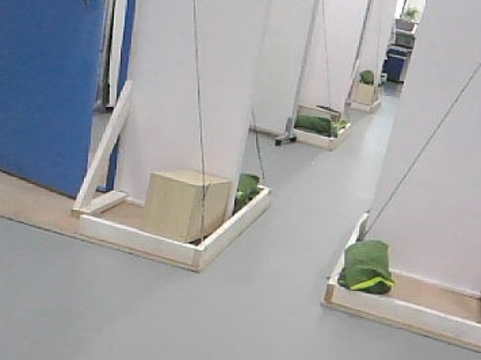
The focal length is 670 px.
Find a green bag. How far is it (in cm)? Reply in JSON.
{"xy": [366, 274], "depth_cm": 262.1}
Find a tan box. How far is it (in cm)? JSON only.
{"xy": [174, 200], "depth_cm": 269.9}
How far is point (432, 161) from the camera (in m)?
2.923
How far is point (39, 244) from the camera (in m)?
2.649
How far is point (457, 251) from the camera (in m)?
3.018
